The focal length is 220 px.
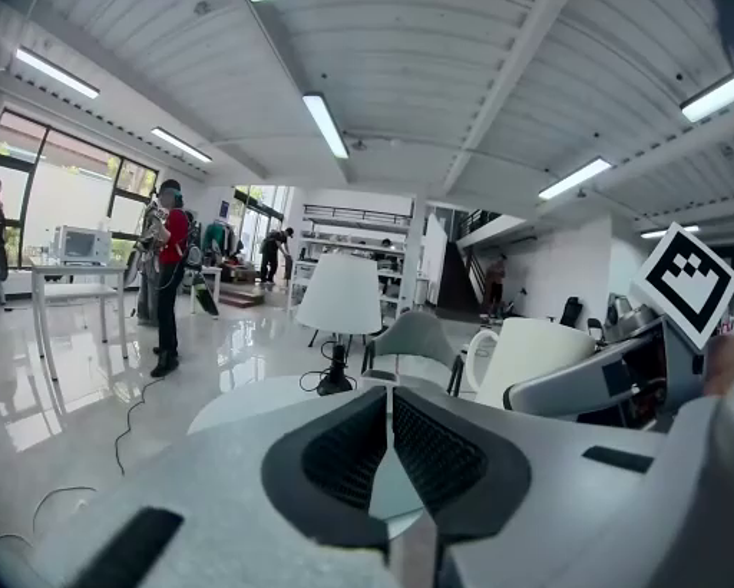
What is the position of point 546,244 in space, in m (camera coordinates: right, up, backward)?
(4.395, 1.187, -4.201)

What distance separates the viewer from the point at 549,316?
4.000m

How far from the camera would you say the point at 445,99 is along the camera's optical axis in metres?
1.643

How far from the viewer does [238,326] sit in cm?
291.9

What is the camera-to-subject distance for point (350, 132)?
254.9 cm

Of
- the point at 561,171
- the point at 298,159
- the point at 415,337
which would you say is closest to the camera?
the point at 415,337

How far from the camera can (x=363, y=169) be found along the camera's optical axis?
3.662 meters

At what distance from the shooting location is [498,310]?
5.004 m

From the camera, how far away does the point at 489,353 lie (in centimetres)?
306.0

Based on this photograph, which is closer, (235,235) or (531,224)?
(531,224)

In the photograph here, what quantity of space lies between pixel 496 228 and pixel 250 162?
18.479 ft

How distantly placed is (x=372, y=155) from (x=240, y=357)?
3360 millimetres

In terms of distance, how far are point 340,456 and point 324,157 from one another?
13.375 feet

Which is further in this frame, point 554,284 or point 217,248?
point 217,248

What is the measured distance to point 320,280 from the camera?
478 millimetres

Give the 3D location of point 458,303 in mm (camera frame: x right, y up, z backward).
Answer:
(2548, -280, -5752)

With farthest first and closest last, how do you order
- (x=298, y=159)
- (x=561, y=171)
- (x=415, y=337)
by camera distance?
1. (x=298, y=159)
2. (x=561, y=171)
3. (x=415, y=337)

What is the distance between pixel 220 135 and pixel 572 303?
7.219 meters

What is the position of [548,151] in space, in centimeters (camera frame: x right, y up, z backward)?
(224.6, 179.2, -184.6)

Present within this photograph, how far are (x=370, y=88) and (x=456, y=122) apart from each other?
1050 millimetres

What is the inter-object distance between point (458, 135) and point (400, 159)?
110.9cm

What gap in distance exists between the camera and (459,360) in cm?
102.3
